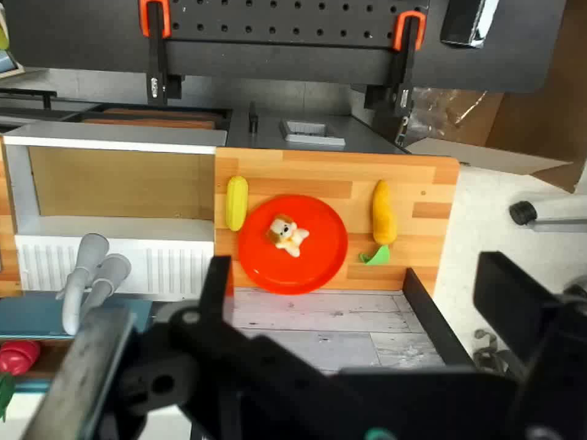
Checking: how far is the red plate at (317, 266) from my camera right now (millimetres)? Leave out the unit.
736
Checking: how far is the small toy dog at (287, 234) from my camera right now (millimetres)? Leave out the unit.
687
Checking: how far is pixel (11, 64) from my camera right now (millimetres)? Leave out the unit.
1046
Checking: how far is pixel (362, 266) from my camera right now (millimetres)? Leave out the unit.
758
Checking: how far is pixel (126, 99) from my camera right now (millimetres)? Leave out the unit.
1229
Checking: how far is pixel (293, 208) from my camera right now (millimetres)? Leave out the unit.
707
